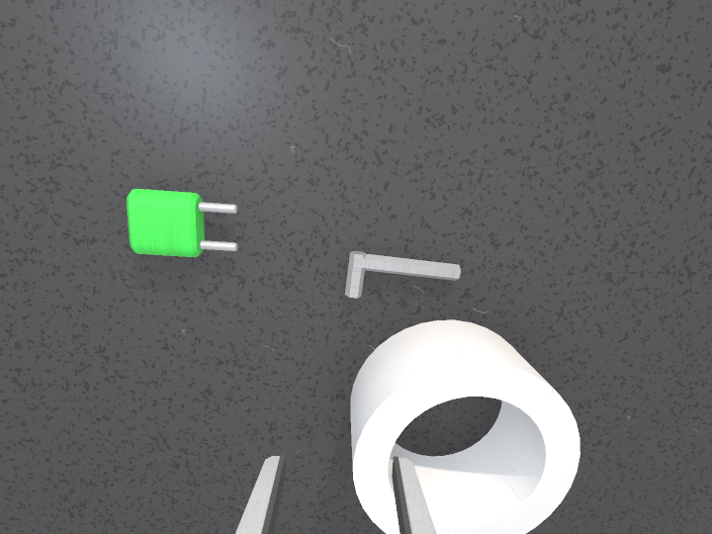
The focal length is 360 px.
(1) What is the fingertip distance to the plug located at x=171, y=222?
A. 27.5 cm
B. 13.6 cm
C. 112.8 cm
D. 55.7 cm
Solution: B
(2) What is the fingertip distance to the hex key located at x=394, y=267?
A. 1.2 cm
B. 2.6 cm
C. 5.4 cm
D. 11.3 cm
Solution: D
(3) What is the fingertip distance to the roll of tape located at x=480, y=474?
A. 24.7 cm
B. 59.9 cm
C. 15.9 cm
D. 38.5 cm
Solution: C
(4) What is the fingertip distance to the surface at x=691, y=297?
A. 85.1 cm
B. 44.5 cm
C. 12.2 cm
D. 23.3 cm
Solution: D
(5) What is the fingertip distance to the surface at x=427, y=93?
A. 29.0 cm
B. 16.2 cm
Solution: B
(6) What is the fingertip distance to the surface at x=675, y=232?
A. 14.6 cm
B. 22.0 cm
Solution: B
